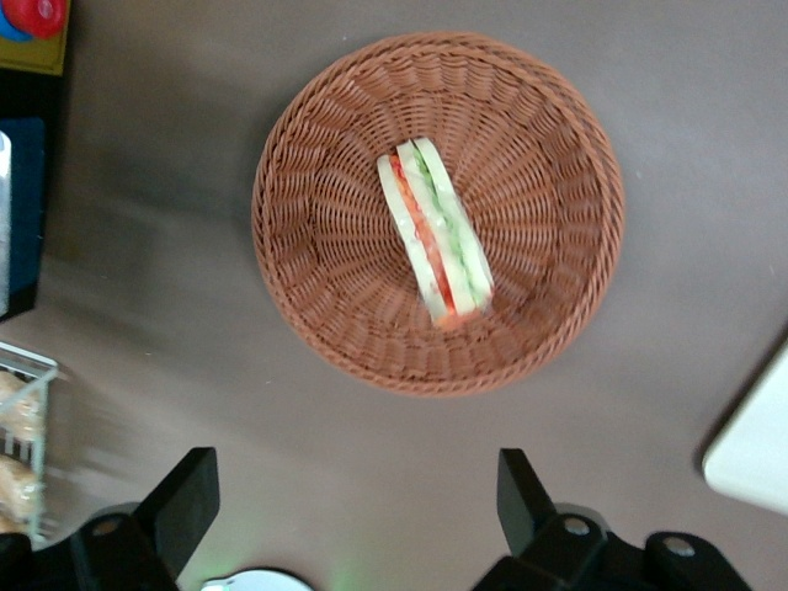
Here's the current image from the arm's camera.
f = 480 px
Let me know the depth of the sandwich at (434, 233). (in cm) 34.3
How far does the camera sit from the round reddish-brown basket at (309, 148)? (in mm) 392
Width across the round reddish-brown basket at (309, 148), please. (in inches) 11.5
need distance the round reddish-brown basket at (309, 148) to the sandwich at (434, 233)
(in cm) 13.4
